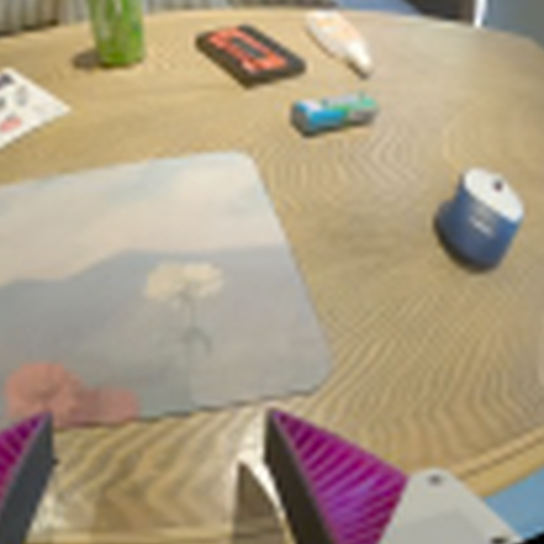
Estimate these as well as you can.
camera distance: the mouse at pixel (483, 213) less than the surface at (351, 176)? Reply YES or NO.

YES

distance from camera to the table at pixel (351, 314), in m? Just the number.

0.299

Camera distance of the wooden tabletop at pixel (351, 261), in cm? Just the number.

32.6

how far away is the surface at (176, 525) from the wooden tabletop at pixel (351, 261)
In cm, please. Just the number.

20.6

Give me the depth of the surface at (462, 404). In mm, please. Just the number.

267

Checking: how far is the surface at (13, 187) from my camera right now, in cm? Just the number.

33.5

